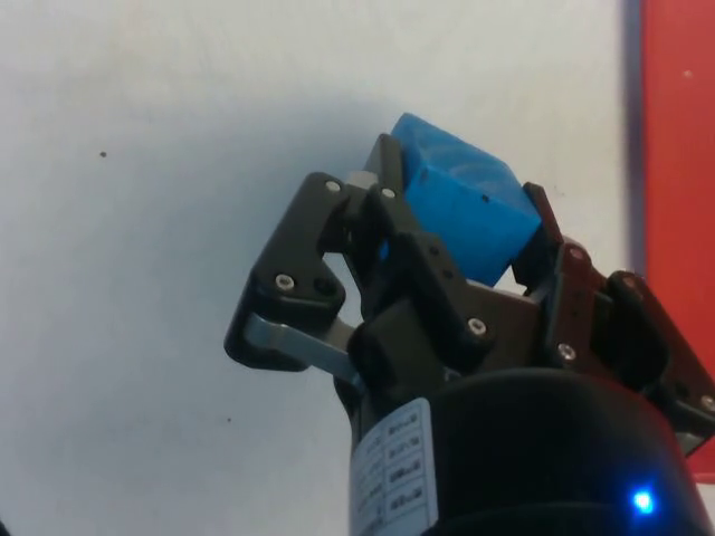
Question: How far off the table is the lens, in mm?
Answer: The camera is at 326 millimeters.

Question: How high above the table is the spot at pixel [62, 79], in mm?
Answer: It's 0 millimeters up.

